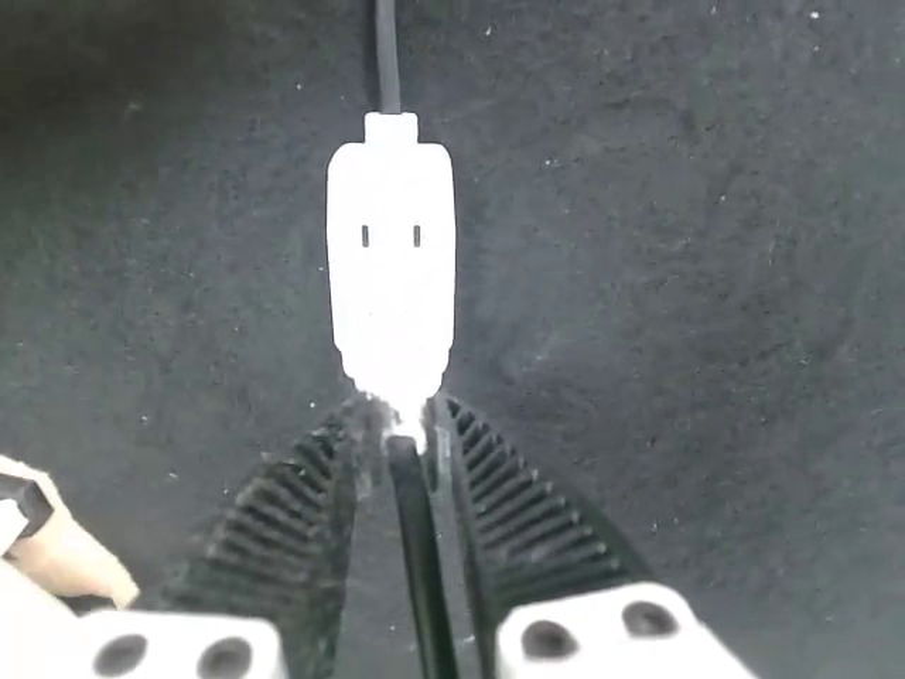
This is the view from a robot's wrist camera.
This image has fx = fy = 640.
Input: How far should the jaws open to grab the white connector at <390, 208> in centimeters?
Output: 3 centimeters
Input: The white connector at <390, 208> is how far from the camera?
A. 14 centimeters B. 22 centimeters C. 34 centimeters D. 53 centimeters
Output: A. 14 centimeters
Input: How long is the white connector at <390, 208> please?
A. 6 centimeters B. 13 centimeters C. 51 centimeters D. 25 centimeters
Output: A. 6 centimeters
